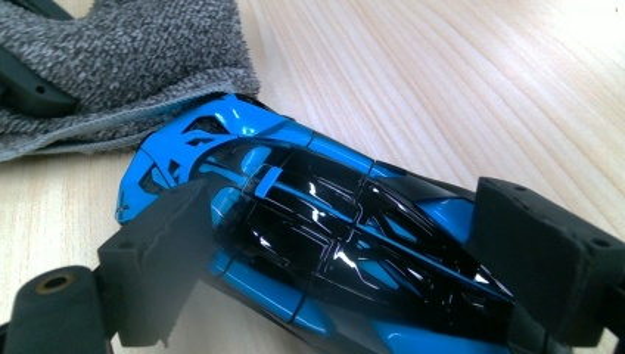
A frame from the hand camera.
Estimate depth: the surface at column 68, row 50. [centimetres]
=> about 12.2 centimetres
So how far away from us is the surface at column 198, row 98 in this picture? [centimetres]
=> about 13.1 centimetres
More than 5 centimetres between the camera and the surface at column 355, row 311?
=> yes
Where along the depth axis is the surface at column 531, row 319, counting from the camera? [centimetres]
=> about 7.2 centimetres
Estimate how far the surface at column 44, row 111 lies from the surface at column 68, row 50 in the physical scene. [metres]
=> about 0.026 metres
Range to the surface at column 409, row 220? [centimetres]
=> about 9.4 centimetres
